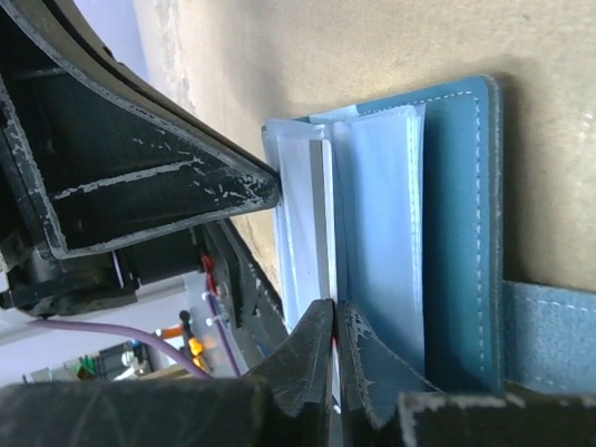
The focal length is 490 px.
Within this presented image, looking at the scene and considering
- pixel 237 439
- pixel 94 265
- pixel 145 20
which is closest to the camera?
pixel 237 439

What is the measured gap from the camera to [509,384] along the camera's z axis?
0.104 metres

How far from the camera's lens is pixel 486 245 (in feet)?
0.316

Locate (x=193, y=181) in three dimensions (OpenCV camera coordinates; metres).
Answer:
(-0.039, -0.016, 0.188)

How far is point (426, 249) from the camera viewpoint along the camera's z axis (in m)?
0.117

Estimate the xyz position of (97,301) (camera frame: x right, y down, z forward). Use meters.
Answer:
(-0.152, 0.060, 0.383)

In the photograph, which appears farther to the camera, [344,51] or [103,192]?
[103,192]

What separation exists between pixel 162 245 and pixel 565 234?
0.364 meters

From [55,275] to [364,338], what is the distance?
321 mm

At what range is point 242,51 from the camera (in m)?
0.238

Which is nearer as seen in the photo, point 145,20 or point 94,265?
point 94,265

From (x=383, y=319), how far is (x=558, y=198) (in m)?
0.064

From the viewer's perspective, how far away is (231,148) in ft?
0.626

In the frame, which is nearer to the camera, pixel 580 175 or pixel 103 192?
pixel 580 175

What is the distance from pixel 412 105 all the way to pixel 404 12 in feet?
0.074

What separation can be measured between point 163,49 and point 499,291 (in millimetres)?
427

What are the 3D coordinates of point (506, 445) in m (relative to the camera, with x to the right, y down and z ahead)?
(0.013, 0.014, 0.029)

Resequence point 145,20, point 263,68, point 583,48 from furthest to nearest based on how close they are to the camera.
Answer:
point 145,20 > point 263,68 > point 583,48

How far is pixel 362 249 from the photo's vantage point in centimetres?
14.4

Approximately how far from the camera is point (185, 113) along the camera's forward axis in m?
0.187

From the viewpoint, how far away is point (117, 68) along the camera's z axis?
0.184 meters

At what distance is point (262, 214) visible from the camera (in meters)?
0.283

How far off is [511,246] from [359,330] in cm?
3.9
